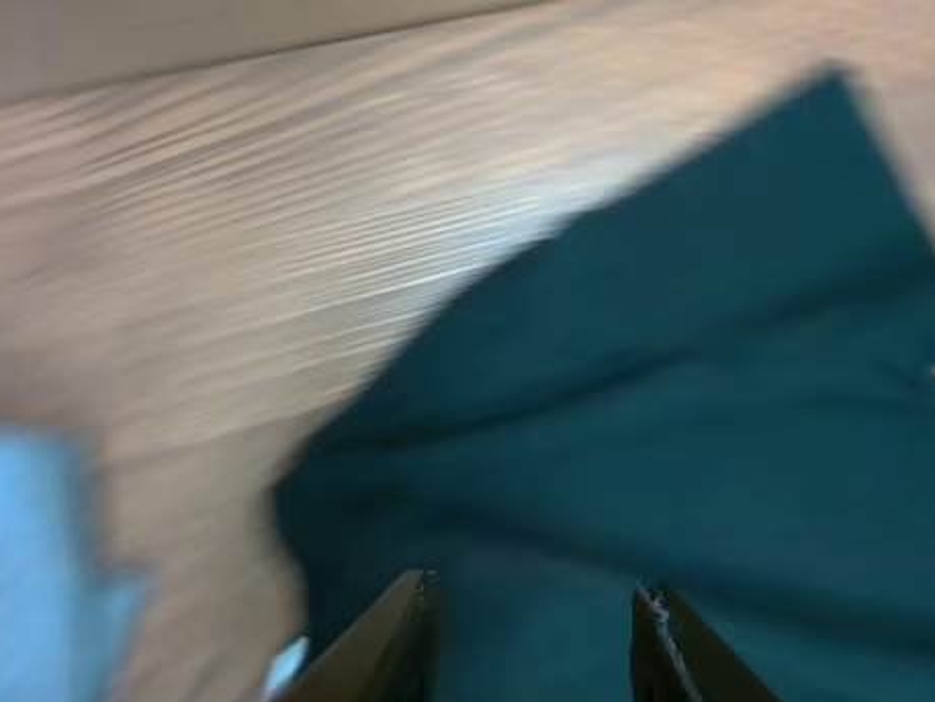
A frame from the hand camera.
**Estimate how much forward motion is left before the fingertips draw level with the dark garment located at (668, 416). A rough figure will do.**
0.19 meters.

**Gripper needs to go left or right to reach the dark garment located at (668, 416)?**
Right.

